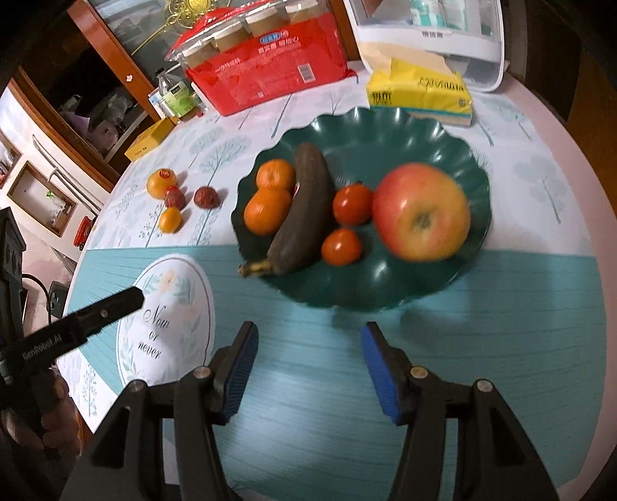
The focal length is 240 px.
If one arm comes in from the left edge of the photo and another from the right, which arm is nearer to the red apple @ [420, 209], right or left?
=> right
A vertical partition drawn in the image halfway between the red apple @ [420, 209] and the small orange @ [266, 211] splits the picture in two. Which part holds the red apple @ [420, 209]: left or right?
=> right
